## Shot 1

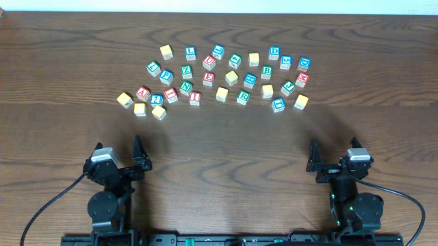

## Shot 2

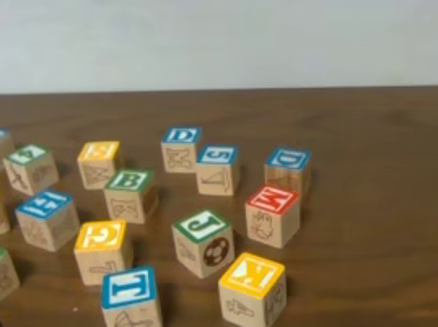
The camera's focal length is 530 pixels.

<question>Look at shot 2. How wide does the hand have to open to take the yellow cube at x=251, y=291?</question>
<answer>0.043 metres.</answer>
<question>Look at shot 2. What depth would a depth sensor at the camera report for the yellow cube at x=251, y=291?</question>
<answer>0.298 metres.</answer>
